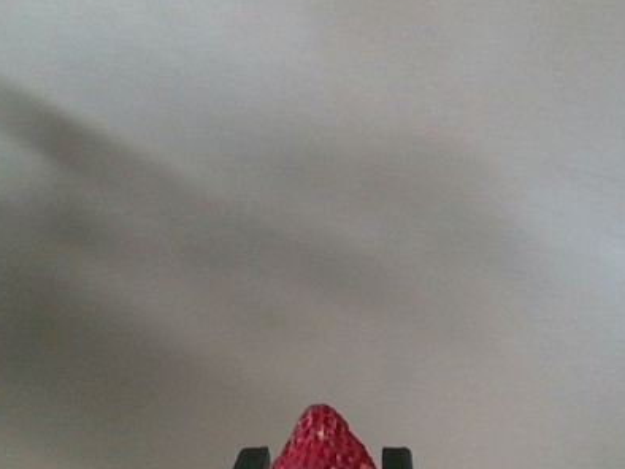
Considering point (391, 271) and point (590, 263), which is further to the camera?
point (391, 271)

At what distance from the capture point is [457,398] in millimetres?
358

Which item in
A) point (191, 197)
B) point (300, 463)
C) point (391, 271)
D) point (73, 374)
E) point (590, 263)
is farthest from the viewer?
point (73, 374)

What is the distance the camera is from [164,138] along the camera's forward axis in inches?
15.75

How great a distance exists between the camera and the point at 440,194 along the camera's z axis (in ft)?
1.160

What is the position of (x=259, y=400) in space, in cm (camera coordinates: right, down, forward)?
(-3.4, 10.6, 39.4)

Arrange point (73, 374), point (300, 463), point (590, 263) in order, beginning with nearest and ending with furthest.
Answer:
point (300, 463) < point (590, 263) < point (73, 374)

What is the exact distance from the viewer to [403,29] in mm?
353

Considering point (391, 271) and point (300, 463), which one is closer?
point (300, 463)

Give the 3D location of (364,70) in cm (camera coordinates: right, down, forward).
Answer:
(3.1, -9.6, 36.1)

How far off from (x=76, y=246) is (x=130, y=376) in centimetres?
9.4

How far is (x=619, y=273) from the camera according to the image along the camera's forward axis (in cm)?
32.8

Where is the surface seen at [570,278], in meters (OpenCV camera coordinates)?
(0.146, 0.025, 0.336)

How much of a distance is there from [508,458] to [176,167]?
10.70 inches

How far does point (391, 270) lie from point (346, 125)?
0.295 feet

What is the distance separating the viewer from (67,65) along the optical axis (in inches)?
16.35

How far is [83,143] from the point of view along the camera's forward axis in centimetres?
41.6

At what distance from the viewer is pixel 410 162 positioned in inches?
14.07

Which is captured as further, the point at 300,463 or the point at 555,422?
the point at 555,422

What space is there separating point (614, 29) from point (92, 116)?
1.050 ft

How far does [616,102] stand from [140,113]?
28.6cm

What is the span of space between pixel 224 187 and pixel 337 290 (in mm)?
96

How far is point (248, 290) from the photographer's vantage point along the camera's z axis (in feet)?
1.283
